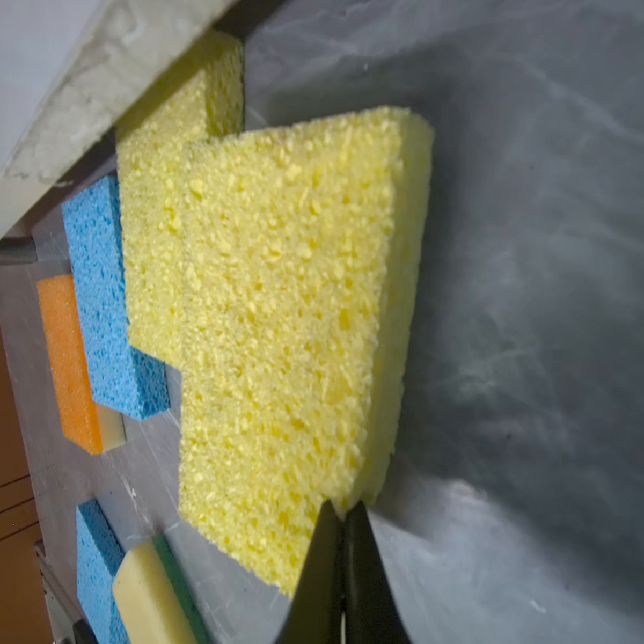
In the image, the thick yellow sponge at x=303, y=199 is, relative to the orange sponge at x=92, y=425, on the right.
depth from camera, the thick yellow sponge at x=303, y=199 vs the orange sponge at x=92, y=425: closer
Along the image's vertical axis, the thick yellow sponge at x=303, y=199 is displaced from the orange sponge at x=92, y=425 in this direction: up.
